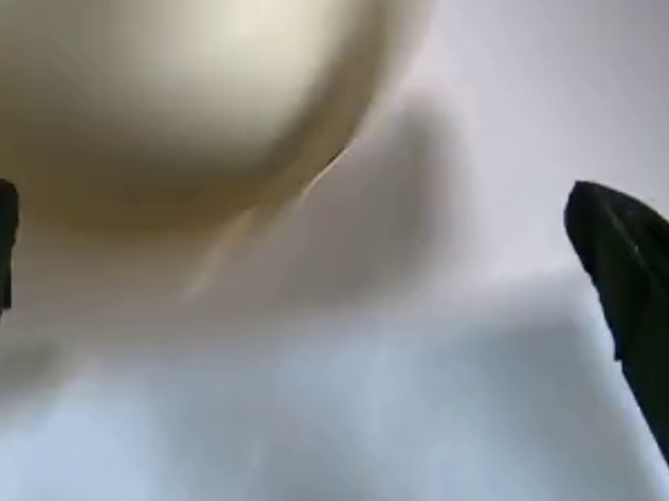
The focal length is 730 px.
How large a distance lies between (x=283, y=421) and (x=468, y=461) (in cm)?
14.5

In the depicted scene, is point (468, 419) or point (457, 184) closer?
point (457, 184)

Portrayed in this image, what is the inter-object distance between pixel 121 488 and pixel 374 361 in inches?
9.15

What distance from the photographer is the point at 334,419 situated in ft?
1.978

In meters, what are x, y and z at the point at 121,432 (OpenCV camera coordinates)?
(-0.177, 0.152, 0.610)

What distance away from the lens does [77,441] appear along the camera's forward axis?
24.07 inches

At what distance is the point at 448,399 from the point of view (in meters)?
0.600

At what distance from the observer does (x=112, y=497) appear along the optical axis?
60.6cm

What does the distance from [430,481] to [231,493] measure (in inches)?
6.15

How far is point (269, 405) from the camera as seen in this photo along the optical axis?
606mm

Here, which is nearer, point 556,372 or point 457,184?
point 457,184

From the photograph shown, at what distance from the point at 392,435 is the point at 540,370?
0.123 meters

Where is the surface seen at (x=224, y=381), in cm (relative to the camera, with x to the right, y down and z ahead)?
(-9.1, 10.7, 61.0)

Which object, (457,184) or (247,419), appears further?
(247,419)

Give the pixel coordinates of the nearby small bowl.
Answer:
[135,19]

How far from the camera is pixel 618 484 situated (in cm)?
58.6

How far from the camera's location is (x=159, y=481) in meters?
0.605

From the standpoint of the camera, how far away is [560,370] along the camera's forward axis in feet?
1.963
